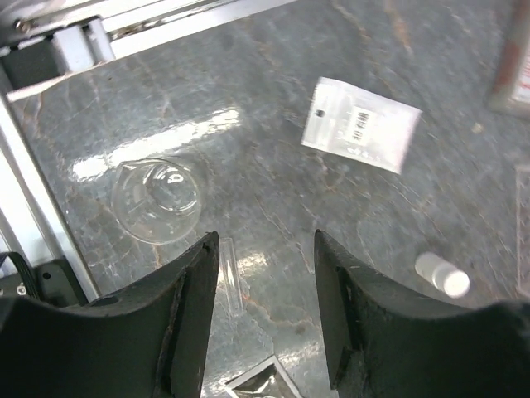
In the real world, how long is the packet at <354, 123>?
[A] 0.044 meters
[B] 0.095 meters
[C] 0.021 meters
B
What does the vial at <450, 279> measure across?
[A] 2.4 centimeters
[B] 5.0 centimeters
A
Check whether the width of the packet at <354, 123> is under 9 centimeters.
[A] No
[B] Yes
B
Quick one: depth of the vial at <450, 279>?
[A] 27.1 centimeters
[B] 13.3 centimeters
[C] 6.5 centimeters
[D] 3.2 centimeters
A
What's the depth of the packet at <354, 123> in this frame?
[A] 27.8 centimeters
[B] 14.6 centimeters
A
